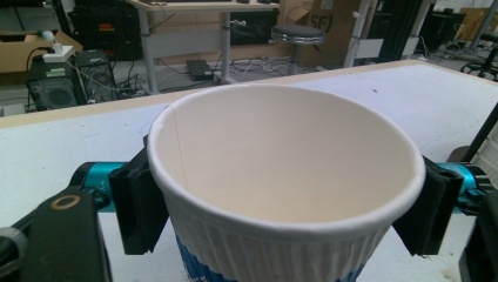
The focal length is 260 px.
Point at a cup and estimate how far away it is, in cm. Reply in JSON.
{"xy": [282, 188], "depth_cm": 10.6}
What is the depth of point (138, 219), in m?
0.072
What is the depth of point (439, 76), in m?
0.499
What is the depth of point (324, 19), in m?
2.404
